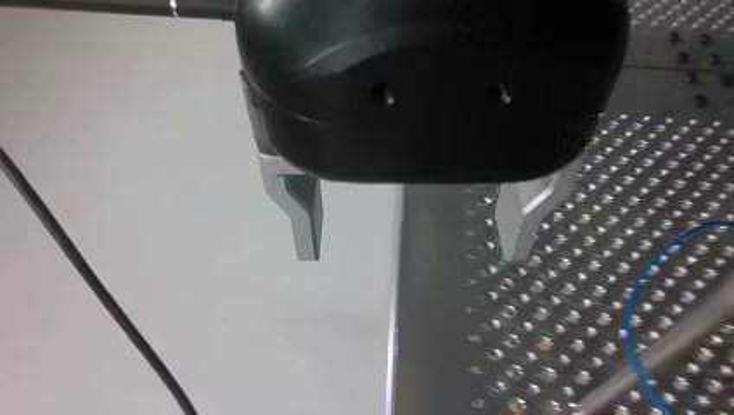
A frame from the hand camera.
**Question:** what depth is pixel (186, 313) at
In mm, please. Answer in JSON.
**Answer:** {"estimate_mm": 346}

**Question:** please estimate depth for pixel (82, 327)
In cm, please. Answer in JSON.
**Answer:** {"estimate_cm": 34.2}

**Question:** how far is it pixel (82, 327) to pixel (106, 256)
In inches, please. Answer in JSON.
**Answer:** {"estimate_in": 2.2}

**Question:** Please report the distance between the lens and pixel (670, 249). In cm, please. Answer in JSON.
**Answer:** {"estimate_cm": 37.3}

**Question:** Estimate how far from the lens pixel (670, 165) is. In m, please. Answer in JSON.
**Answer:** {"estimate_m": 0.421}

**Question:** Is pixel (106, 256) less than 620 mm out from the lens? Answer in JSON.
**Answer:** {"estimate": true}

